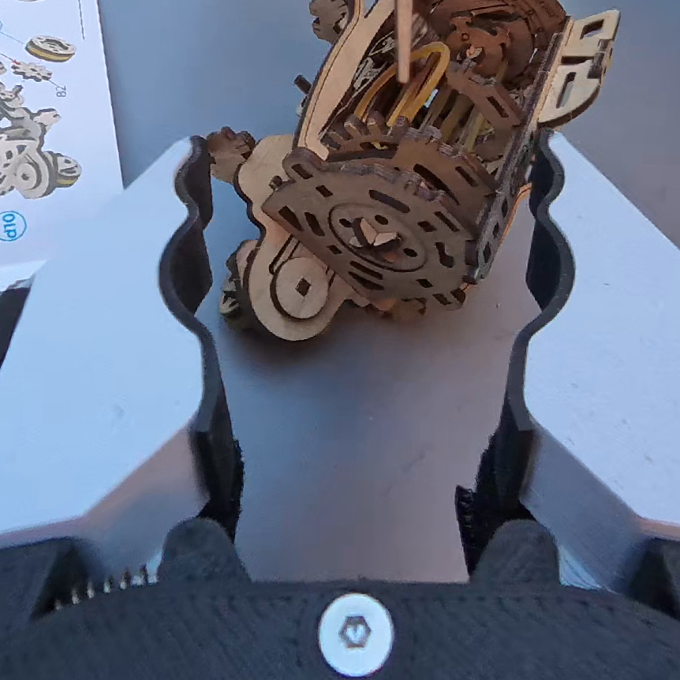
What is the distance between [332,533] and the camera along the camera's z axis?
0.17 meters

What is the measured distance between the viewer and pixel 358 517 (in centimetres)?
17.3

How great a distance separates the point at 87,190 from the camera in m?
0.18

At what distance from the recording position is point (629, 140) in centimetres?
23.0

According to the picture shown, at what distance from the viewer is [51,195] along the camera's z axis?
17.4 centimetres

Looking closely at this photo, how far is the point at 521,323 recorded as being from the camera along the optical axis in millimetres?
198

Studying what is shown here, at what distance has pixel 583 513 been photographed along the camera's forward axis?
7.1cm

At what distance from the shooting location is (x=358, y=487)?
175mm

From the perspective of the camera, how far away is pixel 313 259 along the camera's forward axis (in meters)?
0.15
